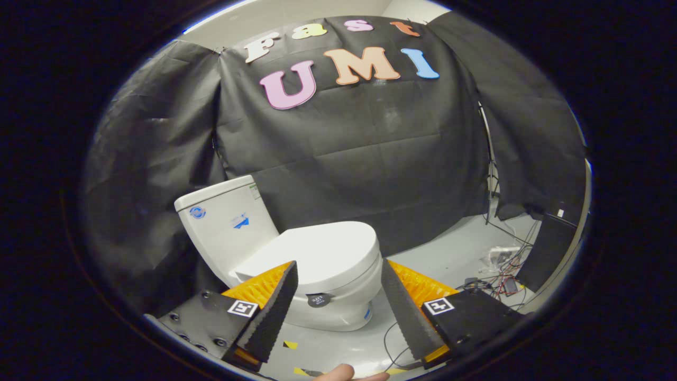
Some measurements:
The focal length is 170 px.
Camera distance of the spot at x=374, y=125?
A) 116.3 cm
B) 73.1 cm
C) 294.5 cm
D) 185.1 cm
B
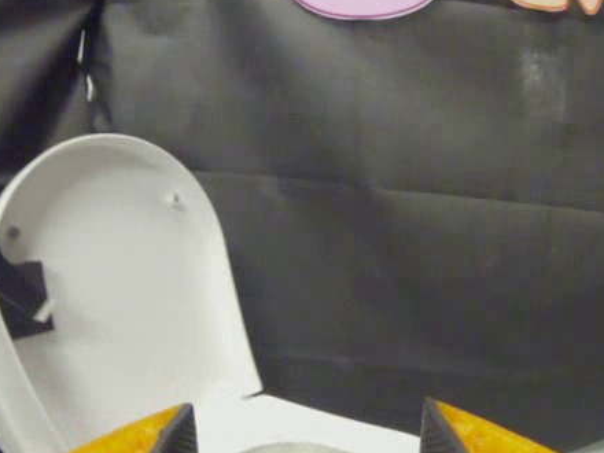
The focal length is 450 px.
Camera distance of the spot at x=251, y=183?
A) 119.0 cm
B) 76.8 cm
B
